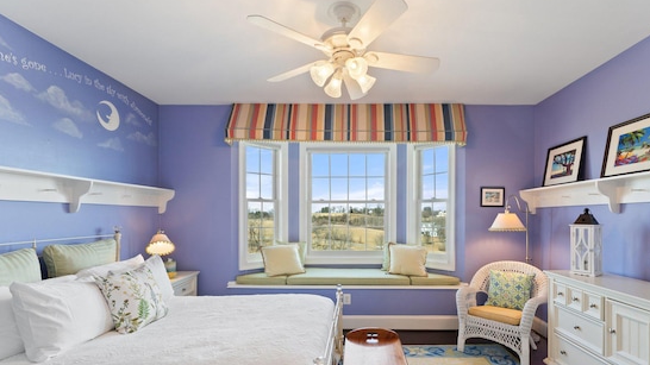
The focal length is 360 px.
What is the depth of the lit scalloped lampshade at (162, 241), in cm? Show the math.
Edge pixels: (147, 253), (166, 234)
Physical span ≈ 28.1 cm
Span in pixels = √((166 − 147)² + (253 − 234)²) = 27 px
Depth = focal length × physical span / span in pixels = 360 × 28.1 / 27 = 374.7 cm
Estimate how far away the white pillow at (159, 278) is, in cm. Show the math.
Edge pixels: (150, 257), (172, 298)
Physical span ≈ 36.7 cm
Span in pixels = √((172 − 150)² + (298 − 257)²) = 47 px
Depth = focal length × physical span / span in pixels = 360 × 36.7 / 47 = 281.1 cm
